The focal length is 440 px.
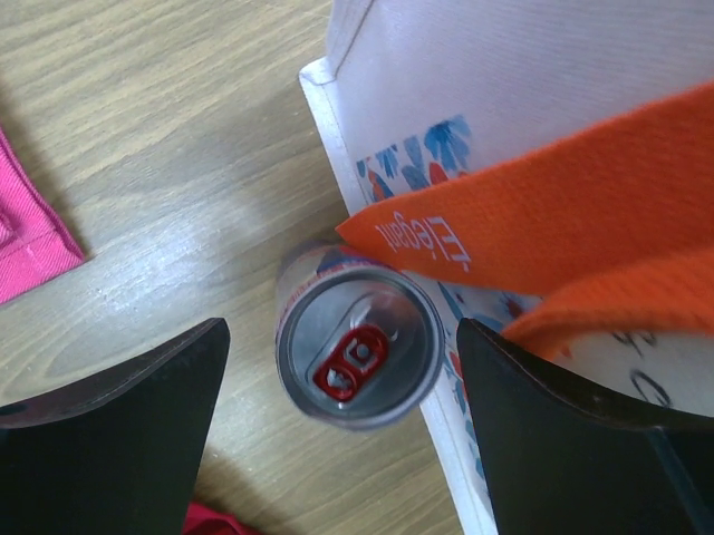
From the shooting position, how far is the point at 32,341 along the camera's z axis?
0.775ft

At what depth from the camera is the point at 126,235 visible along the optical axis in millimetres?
238

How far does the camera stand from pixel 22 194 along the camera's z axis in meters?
0.208

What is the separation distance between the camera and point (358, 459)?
282mm

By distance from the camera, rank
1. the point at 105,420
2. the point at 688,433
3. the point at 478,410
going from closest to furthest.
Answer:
1. the point at 688,433
2. the point at 105,420
3. the point at 478,410

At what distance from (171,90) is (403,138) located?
15.0 centimetres

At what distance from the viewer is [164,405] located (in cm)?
10.2

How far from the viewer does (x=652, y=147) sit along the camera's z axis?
61 millimetres

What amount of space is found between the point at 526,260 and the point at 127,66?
22.8 cm

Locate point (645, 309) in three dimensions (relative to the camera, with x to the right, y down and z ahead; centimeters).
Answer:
(4.7, 0.6, 7.1)

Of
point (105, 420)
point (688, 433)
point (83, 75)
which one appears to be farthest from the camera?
point (83, 75)

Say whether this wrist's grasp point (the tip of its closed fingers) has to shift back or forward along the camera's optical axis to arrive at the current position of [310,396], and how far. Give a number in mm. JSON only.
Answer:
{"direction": "back", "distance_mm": 19}

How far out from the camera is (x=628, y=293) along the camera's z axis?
0.248 feet

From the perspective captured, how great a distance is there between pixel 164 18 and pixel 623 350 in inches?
10.10

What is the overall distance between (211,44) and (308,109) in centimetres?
6.1

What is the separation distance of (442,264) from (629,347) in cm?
7.6

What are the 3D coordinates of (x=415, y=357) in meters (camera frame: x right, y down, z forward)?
(0.017, 0.026, 0.135)

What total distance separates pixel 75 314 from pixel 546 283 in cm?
24.3

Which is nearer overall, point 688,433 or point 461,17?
point 688,433

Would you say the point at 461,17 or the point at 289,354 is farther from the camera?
the point at 289,354

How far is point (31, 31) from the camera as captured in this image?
217 millimetres

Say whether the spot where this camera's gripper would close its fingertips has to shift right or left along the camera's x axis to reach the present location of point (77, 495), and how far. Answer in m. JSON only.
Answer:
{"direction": "left", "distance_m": 0.040}

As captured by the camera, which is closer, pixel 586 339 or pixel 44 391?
pixel 586 339

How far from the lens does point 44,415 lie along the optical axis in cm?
6.9

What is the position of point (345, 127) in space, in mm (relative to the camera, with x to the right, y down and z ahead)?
(-8, -79, 237)

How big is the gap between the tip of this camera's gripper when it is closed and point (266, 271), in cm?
11.7

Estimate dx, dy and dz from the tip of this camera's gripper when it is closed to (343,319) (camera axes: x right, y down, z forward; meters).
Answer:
(0.001, -0.005, -0.019)
